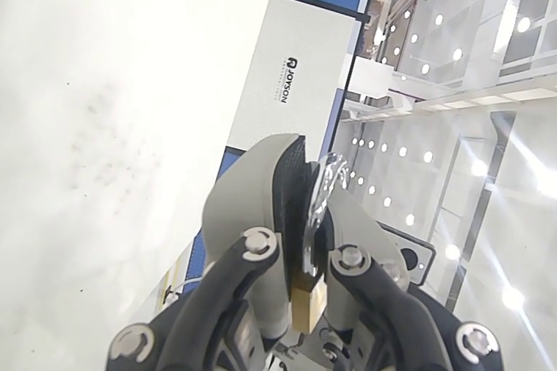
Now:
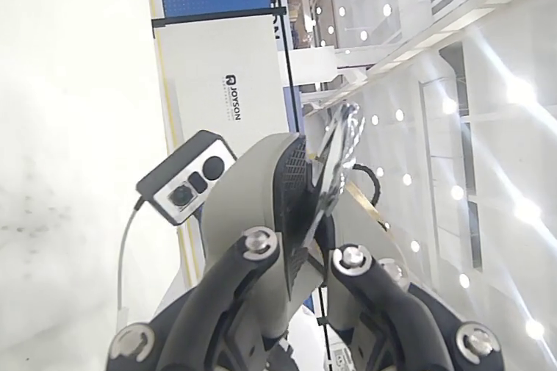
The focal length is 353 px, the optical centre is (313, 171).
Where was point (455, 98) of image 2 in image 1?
[487, 162]
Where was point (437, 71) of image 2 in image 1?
[481, 131]
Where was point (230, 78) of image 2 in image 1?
[292, 61]
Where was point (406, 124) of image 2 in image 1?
[431, 168]
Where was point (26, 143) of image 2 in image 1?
[161, 87]
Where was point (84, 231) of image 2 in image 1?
[162, 181]
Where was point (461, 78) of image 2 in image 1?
[501, 147]
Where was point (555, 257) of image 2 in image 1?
[520, 351]
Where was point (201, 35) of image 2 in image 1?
[281, 10]
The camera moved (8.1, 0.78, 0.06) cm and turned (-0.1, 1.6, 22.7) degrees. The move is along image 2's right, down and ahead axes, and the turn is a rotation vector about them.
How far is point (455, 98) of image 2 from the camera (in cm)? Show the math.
In image 1: (487, 162)
Lens distortion: small
With the camera's turn undone = (487, 162) rotated by (0.1, -1.6, -22.7) degrees = (458, 98)
Shift in x = 458 - 455 = 3 px, too small to triangulate
Depth ≈ 549.3 cm
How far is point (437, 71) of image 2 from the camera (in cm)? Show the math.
In image 1: (481, 131)
Lens distortion: small
With the camera's turn undone = (481, 131) rotated by (0.1, -1.6, -22.7) degrees = (441, 72)
Shift in x = 441 - 437 = 4 px, too small to triangulate
Depth ≈ 568.2 cm
